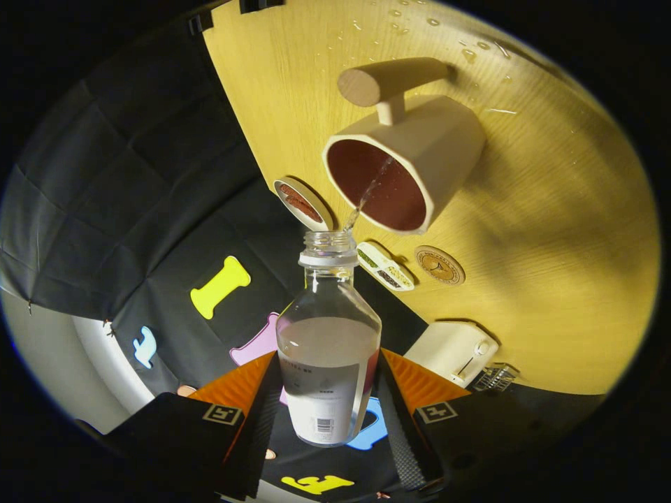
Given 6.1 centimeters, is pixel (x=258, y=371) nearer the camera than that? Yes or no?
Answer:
no
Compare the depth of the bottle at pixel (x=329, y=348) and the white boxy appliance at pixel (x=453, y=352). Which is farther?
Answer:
The white boxy appliance, by depth.
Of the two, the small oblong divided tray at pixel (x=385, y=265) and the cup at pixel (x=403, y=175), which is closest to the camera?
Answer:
The cup, it seems.
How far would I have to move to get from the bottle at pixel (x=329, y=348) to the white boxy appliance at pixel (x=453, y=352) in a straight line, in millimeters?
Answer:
It's about 365 millimeters.
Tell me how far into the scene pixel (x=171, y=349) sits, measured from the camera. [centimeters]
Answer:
The depth is 76.2 centimeters.
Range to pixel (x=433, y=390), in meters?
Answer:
0.084 meters or so.
